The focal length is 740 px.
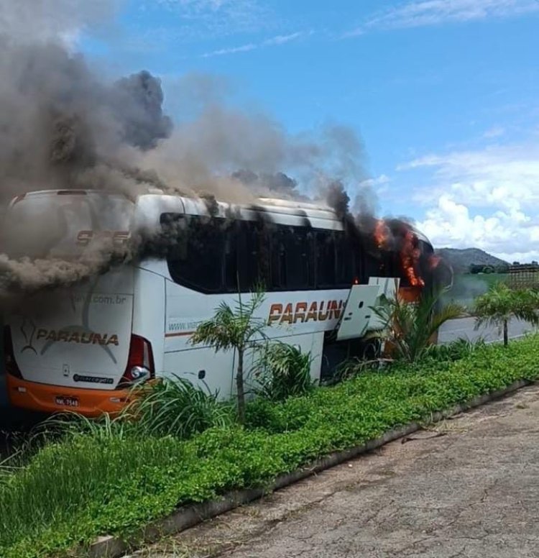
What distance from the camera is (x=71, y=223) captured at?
7.97 m

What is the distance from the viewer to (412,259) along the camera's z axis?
44.4 ft

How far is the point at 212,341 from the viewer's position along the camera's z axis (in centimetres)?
748

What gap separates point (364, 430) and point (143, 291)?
2.70m

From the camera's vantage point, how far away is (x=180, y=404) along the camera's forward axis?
7336 millimetres

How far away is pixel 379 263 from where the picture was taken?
12.5 m

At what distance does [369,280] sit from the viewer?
12164 mm

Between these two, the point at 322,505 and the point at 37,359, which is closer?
the point at 322,505

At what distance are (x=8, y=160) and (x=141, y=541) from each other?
550 centimetres

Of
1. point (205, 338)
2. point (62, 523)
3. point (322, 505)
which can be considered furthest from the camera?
point (205, 338)

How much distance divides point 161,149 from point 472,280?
25.9ft

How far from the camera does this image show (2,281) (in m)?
7.30

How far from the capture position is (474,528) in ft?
16.9

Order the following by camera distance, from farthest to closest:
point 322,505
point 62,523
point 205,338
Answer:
1. point 205,338
2. point 322,505
3. point 62,523

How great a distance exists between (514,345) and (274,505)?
32.5ft

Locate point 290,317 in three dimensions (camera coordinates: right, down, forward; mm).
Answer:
(289, 524, 10094)

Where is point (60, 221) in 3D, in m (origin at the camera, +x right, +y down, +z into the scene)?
(-2.24, -0.62, 7.96)

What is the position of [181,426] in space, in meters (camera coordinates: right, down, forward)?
(-0.85, 1.42, 7.16)

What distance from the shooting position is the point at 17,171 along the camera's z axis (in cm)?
887

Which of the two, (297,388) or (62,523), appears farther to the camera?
(297,388)

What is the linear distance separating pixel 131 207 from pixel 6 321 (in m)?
2.05

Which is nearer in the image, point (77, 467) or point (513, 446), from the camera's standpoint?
point (77, 467)

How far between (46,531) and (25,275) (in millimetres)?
3340
